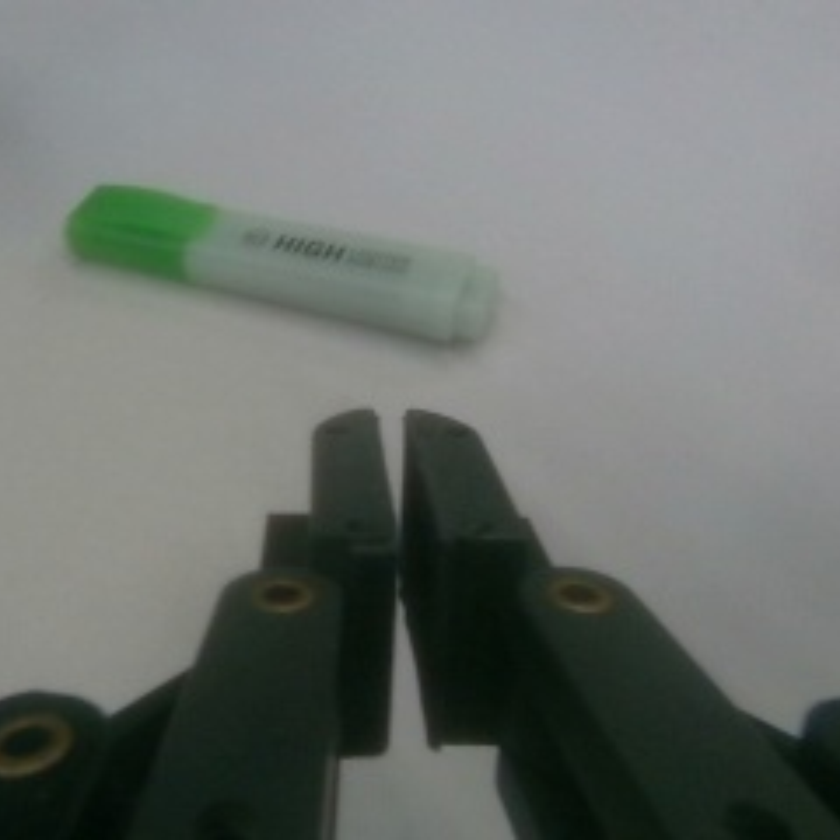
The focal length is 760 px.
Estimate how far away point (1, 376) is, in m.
0.20
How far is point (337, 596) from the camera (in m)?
0.07
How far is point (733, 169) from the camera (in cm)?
24.1
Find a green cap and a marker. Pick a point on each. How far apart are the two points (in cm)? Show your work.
Green cap: at (134, 225), depth ≈ 21.6 cm
Marker: at (411, 288), depth ≈ 19.7 cm
Offset in the image plane ≈ 7.9 cm
Depth offset = 21.6 - 19.7 = 1.9 cm
Distance = sqrt(offset in the image plane^2 + depth offset^2) = sqrt(7.9^2 + 1.9^2) = 8.1 cm
